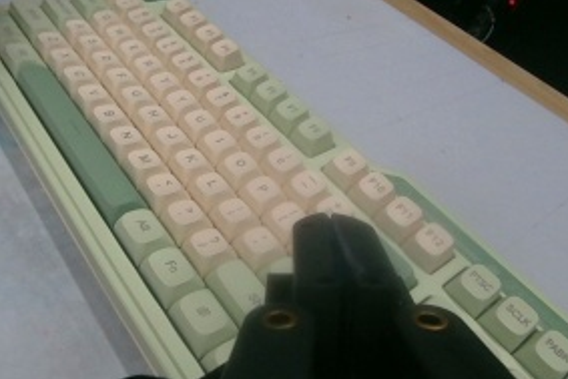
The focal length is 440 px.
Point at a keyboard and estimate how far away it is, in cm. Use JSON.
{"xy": [183, 155], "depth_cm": 20.7}
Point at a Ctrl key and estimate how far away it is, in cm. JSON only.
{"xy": [546, 353], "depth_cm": 16.7}
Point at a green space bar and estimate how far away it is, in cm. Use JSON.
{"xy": [107, 185], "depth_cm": 18.9}
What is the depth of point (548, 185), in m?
0.308
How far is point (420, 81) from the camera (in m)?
0.369
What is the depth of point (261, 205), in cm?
19.7
